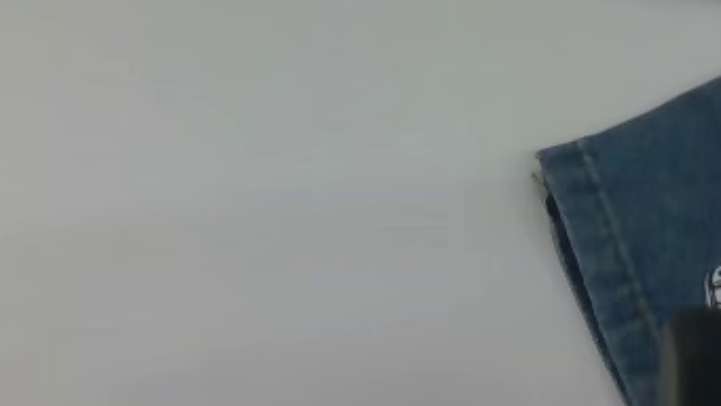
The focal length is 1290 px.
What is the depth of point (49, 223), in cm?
50.1
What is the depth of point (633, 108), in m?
0.521
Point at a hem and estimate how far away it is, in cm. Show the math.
Location: (624, 326)
Edges: (581, 306), (638, 283)
Size in the image = √((638 − 581)² + (306 − 283)²) = 61 px
Physical size ≈ 2.2 cm
Distance from the camera = focal length × physical size / size in the image = 1290 × 2.2 / 61 = 46.5 cm
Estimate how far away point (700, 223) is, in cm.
48.3
